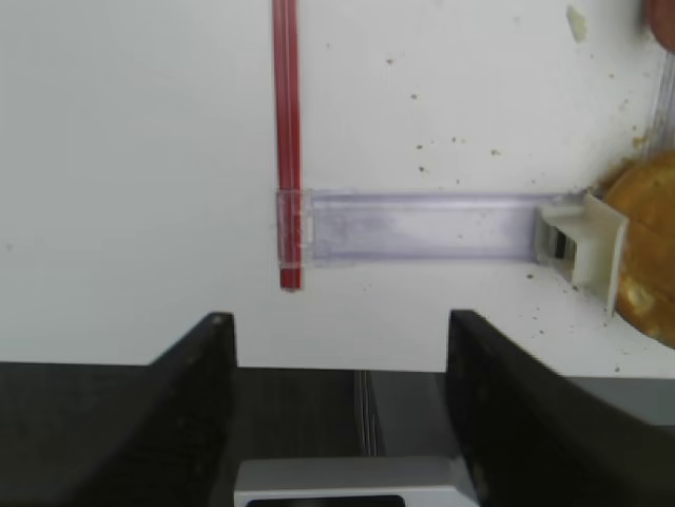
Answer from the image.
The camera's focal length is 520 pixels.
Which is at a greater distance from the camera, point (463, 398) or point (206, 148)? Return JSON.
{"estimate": "point (206, 148)"}
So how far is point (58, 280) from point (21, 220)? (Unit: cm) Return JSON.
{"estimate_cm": 3.5}
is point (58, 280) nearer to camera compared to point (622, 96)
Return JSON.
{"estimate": false}
